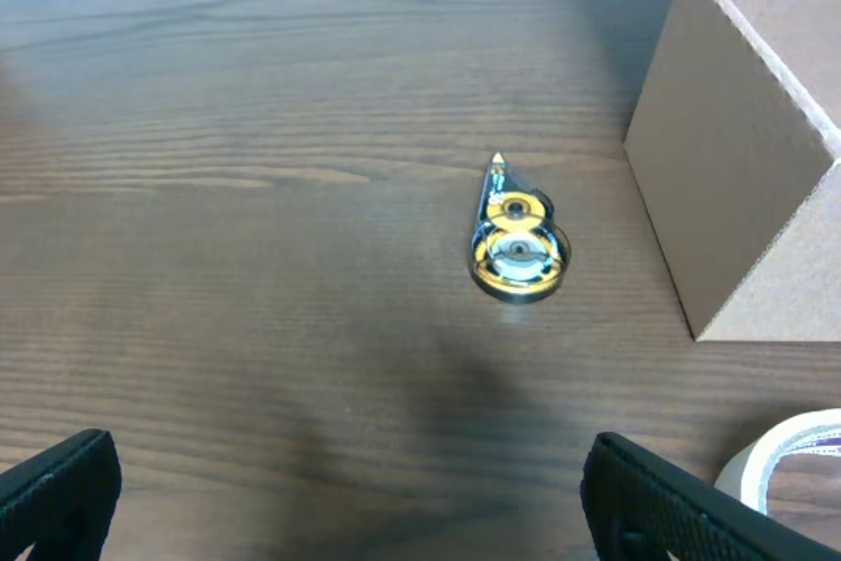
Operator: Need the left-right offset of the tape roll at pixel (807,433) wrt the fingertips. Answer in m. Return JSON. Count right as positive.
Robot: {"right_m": 0.156}
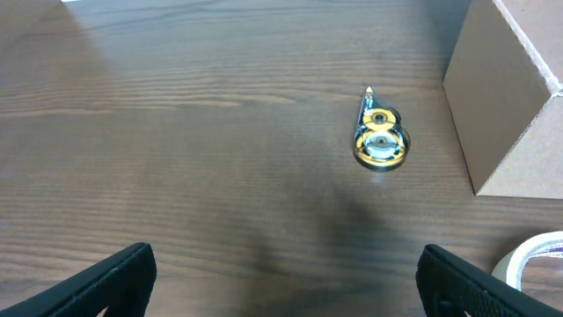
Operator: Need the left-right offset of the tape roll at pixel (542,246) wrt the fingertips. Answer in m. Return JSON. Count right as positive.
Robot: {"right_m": 0.155}
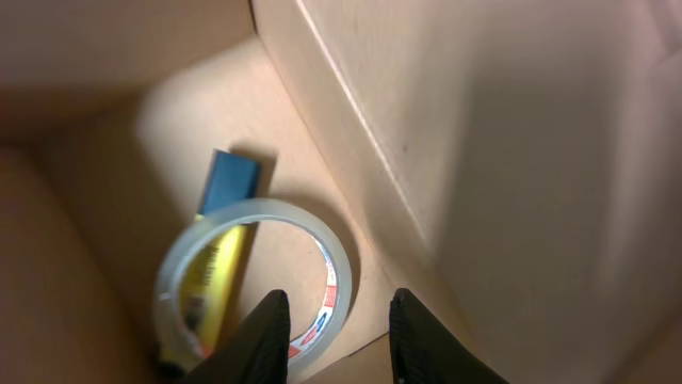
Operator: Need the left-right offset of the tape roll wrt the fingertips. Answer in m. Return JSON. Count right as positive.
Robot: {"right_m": -0.041}
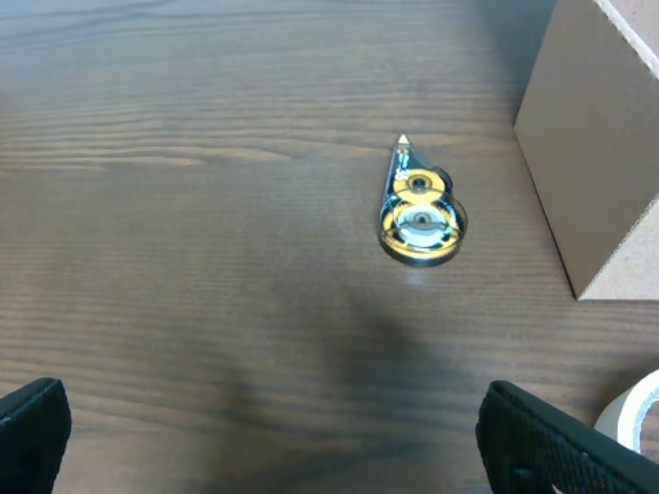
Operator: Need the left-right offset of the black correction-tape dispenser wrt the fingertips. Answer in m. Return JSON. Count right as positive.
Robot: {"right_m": 0.085}
